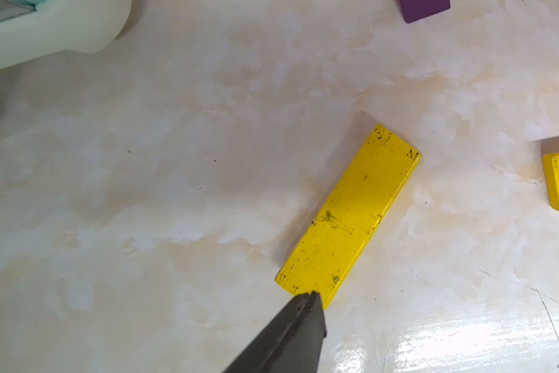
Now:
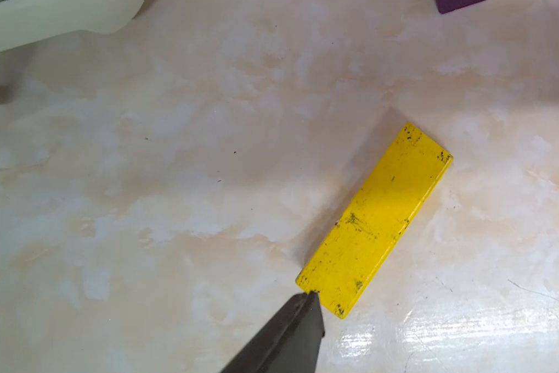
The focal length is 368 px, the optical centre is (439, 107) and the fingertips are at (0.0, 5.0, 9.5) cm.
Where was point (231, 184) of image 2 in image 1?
[211, 191]
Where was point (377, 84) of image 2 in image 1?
[349, 90]
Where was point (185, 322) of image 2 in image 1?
[168, 327]
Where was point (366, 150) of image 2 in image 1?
[340, 153]
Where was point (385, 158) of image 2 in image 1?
[357, 158]
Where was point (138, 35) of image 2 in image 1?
[120, 54]
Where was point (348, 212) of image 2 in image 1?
[324, 210]
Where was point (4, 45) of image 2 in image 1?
out of view
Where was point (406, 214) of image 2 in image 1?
[379, 209]
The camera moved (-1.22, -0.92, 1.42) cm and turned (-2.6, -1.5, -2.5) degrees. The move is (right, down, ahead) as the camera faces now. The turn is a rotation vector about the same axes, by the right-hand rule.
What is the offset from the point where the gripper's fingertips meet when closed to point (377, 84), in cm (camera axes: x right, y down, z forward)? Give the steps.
Same point in image 1: (349, 90)
Lens distortion: small
Without the rotation = (349, 90) rotated by (2.6, 1.5, 2.5) degrees = (360, 70)
Parallax in x = 360 - 377 = -17 px
Pixels from centre = 360 - 439 = -79 px
Depth = (focal length × move right - pixels from centre × move ahead) / parallax = (368 × (-1.22) - (-79) × 1.42) / (-17) = (-448.96 - (-112.18)) / (-17) = -336.78 / (-17) = 19.8 cm
Right of the camera = (x - centre x) × depth / focal length = (377 - 439) × 19.8 / 368 = -3.3 cm
Down from the camera = (y - centre y) × depth / focal length = (84 - 107) × 19.8 / 368 = -1.2 cm
Offset = (right, down, depth) - fingertips = (-3.3, -1.2, 19.8) - (0.0, 5.0, 9.5) = (-3.3, -6.2, 10.3) cm
Between the fingers? no
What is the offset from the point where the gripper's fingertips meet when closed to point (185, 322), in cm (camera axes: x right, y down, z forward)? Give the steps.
Same point in image 1: (168, 327)
Lens distortion: small
Without the rotation = (168, 327) rotated by (2.6, 1.5, 2.5) degrees = (180, 290)
Parallax in y = 290 - 322 = -32 px
Pixels from centre = 290 - 107 = 183 px
Depth = (focal length × move down - pixels from centre × move ahead) / parallax = (368 × (-0.92) - 183 × 1.42) / (-32) = (-338.56 - 259.86) / (-32) = -598.42 / (-32) = 18.7 cm
Right of the camera ≈ -13.0 cm
Down from the camera ≈ 10.2 cm
Offset = (right, down, depth) - fingertips = (-13.0, 10.2, 18.7) - (0.0, 5.0, 9.5) = (-13.0, 5.2, 9.2) cm
Between the fingers? no
